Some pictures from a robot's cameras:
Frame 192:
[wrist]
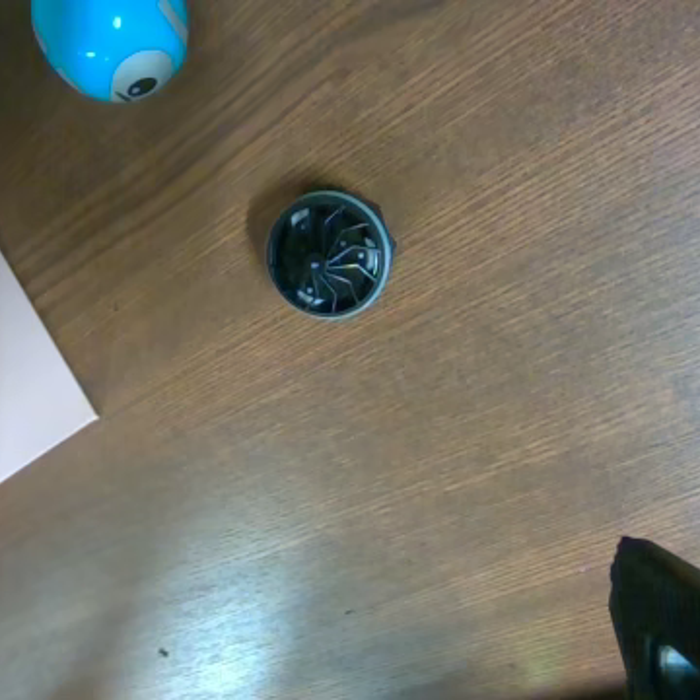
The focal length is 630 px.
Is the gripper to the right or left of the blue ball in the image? right
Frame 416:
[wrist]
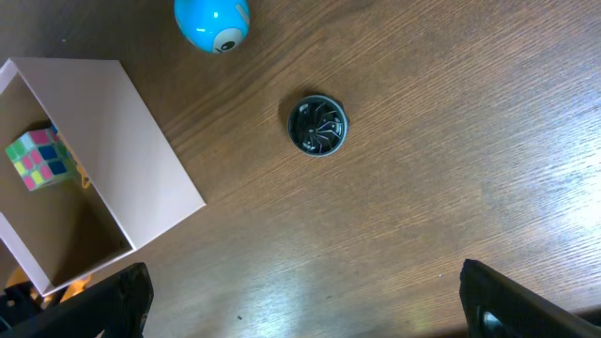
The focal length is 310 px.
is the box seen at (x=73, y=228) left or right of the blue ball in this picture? left
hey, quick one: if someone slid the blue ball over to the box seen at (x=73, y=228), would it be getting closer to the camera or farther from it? farther
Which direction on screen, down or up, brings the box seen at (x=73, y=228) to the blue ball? up
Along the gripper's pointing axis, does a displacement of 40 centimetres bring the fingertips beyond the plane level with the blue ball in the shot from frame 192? yes
